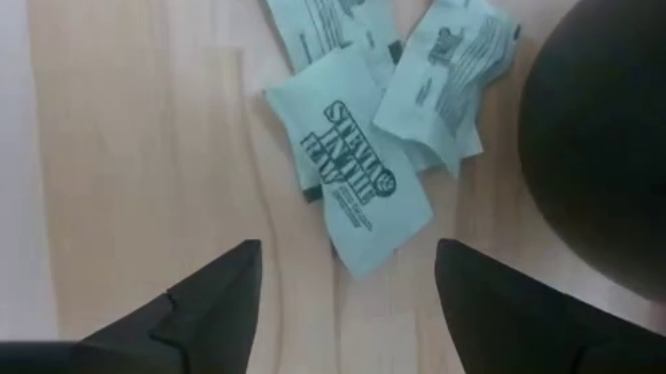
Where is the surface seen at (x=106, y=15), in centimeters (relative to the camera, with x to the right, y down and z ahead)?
(-6.0, -4.5, 11.0)

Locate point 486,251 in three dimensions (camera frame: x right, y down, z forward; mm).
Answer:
(53, 23, 155)

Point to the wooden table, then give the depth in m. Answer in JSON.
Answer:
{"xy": [122, 139], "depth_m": 0.115}

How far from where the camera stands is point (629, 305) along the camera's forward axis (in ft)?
0.588

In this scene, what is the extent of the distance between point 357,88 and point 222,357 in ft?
0.271

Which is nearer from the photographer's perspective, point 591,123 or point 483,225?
point 591,123

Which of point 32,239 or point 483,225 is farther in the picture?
point 483,225

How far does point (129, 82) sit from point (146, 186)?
0.094 feet

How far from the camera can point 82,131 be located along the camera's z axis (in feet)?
0.365

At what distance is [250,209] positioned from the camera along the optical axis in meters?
0.128

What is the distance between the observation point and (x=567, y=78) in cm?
11.7

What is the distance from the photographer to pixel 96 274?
0.382ft

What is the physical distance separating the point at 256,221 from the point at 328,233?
0.072 ft

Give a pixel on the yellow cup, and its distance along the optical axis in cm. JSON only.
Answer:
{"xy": [629, 127], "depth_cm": 10.3}

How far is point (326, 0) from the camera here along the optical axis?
12.4 centimetres

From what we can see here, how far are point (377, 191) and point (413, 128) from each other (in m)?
0.022

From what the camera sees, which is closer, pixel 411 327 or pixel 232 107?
pixel 232 107

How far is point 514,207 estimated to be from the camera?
15.7 centimetres

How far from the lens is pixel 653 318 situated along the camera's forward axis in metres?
0.184
